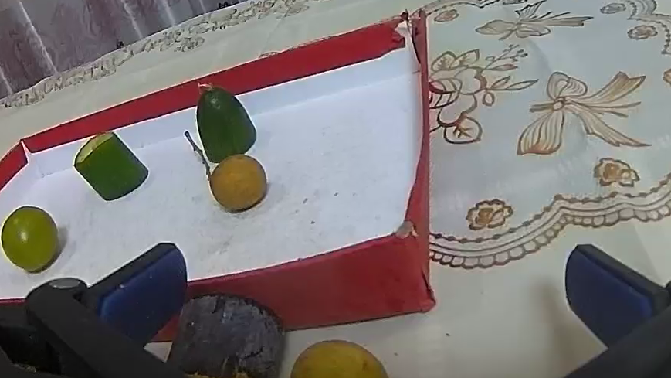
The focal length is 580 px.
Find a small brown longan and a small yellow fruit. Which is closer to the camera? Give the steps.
Small brown longan: pixel (238, 182), depth ≈ 26.2 cm
Small yellow fruit: pixel (340, 376), depth ≈ 14.1 cm
Comparison: 14.1 < 26.2
Closer to the camera: small yellow fruit
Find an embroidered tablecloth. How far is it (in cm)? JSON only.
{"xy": [662, 113], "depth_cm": 23.3}
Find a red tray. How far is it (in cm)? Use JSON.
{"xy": [347, 284], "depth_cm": 17.5}
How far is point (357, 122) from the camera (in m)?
0.313
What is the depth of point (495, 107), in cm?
28.5
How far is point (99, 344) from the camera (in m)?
0.068
